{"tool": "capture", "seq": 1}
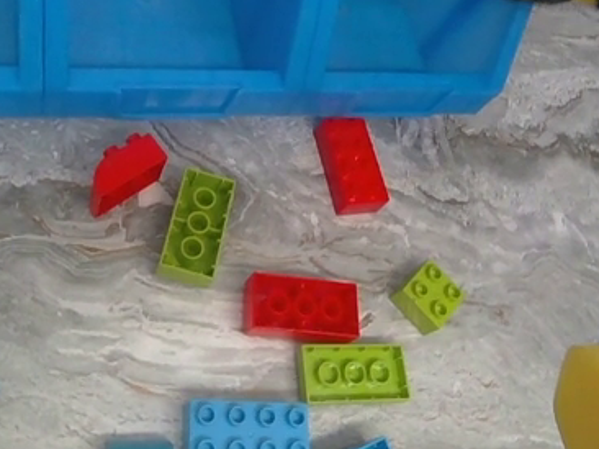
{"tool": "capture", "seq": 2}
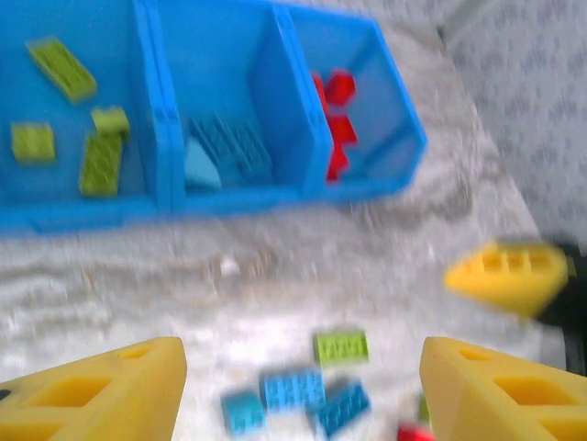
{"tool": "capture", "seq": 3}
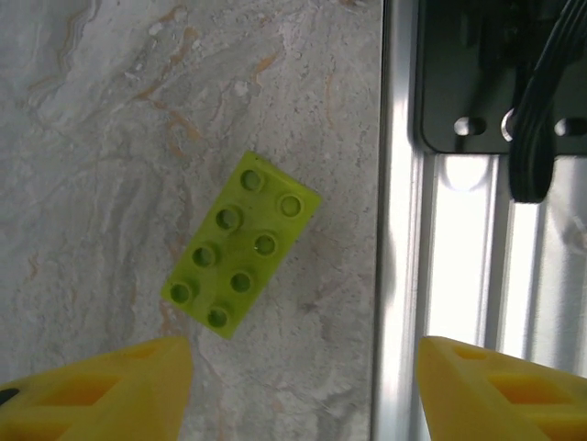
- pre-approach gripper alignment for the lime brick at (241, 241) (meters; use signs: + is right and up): (-0.02, 0.01)
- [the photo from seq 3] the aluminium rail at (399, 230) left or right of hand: right
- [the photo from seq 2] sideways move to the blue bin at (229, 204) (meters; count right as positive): -0.07
